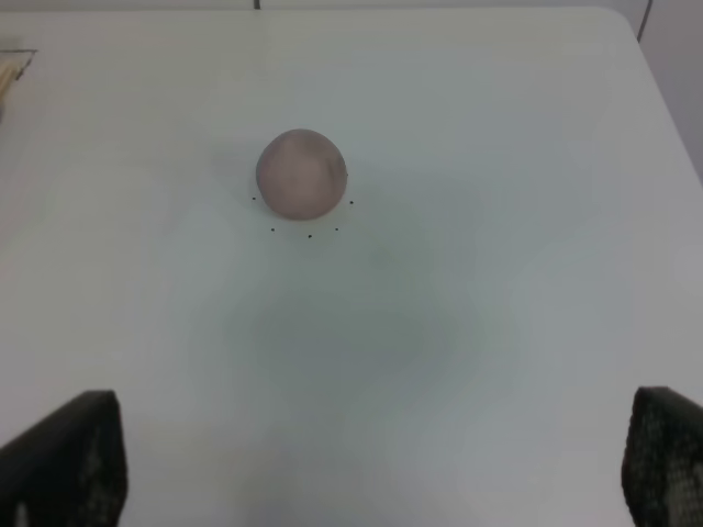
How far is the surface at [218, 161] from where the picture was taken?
554 millimetres or so.

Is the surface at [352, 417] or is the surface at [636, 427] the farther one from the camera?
The surface at [352, 417].

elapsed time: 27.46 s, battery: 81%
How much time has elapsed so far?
The elapsed time is 27.46 s.

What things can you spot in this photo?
I can see a pale tabletop, a round dusky-pink object, some tiny dark dots, two dark gripper tips, and part of something tan at the left edge.

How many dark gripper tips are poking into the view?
Two dark gripper tips are visible, one in each lower corner.

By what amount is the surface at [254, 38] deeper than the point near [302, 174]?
220 millimetres.

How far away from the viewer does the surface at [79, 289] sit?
It's about 470 millimetres away.

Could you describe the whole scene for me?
The camera looks down on a pale, slightly glossy white surface that is mostly empty. A round, dusky-pink object sits in the upper part of the view with a few tiny dark dots beside it. Two dark, blurry gripper tips poke in at the lower corners, and a bit of something tan shows at the left edge.

